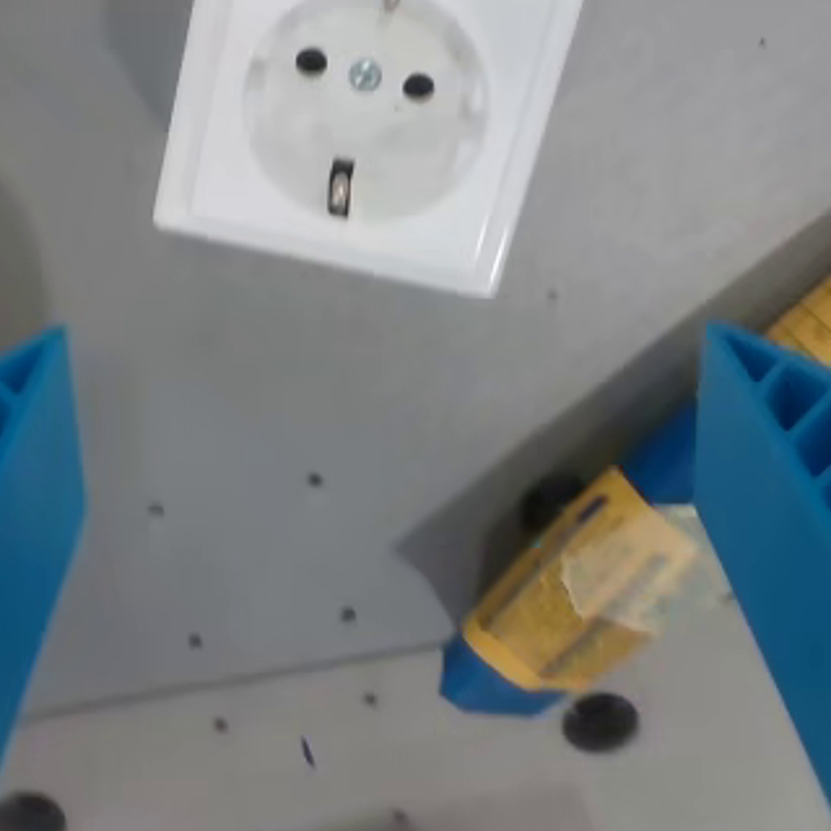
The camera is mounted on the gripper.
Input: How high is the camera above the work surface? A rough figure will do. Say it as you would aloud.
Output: twelve inches
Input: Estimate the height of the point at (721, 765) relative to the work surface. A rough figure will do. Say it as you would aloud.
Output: zero inches
